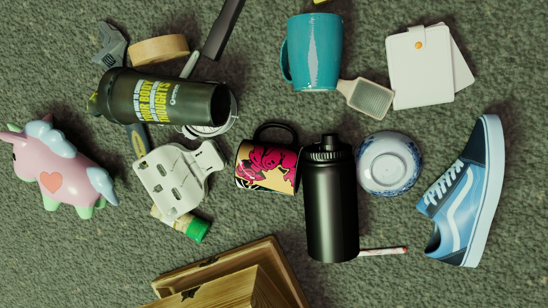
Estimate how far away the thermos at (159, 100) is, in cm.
62.6
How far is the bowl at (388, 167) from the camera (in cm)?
62.2
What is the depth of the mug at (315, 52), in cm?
59.4
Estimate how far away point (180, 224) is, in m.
0.711
